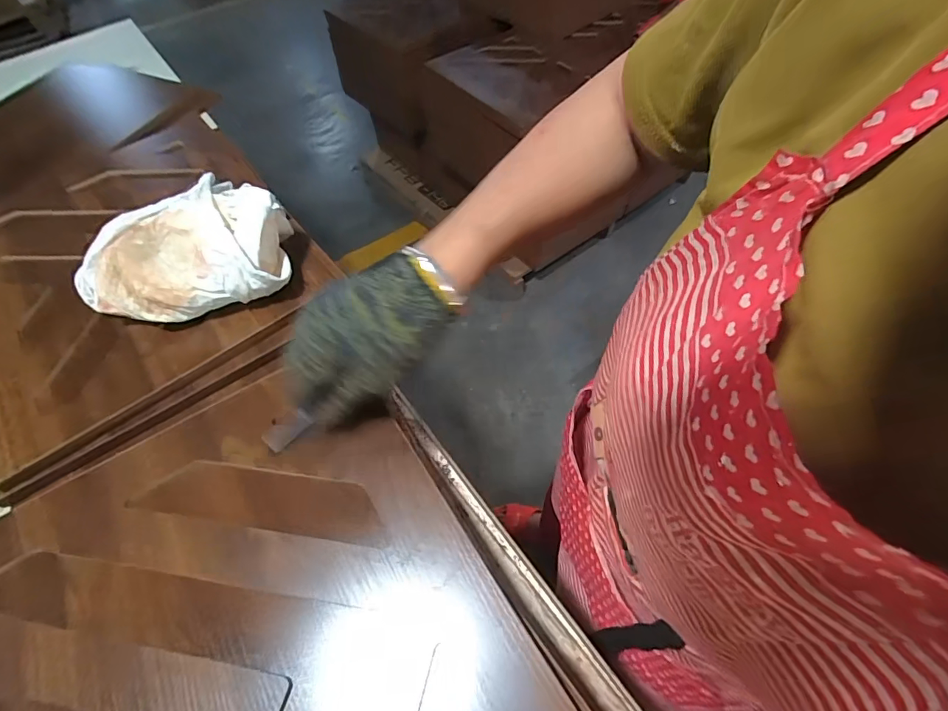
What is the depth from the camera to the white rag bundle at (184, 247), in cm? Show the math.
Opposite edges: (76, 291), (290, 220)
True span across the line of sight ~ 22.0 cm
Apparent span = sqrt((290 - 76)**2 + (291 - 220)**2) = 225 px
Focal length ~ 470 px
Distance from the camera = focal length * true span / apparent span = 470 * 22.0 / 225 = 46.0 cm
